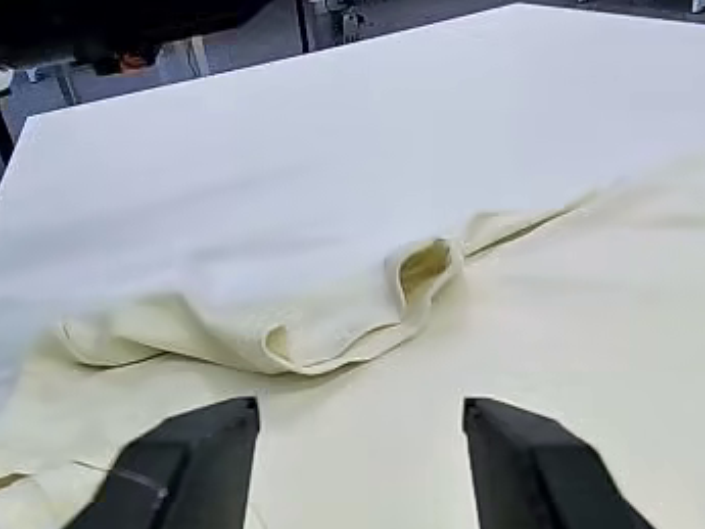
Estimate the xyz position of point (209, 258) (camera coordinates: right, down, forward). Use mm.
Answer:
(-86, -3, 384)

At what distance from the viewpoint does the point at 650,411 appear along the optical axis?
0.208m

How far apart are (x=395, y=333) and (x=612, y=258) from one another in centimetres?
11.7

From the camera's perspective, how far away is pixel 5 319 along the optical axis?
0.353 metres

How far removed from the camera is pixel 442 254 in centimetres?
29.1

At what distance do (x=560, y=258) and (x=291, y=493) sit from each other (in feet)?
0.605

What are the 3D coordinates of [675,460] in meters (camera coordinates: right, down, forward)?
(0.102, 0.061, 0.186)

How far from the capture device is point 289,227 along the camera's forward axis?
1.329ft

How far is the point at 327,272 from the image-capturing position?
1.109 ft

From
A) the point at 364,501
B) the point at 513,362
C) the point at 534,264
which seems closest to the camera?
the point at 364,501

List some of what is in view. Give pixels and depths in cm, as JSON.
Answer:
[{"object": "yellow cloth", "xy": [697, 378], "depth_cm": 21.9}]

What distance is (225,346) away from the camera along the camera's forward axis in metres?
0.264

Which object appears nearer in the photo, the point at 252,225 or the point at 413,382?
the point at 413,382

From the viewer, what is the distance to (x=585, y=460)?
0.068 meters

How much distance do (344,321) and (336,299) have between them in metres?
0.021

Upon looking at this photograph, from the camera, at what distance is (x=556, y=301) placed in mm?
277

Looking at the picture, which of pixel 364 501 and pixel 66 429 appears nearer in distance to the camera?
pixel 364 501

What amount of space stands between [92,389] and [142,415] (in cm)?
3.8
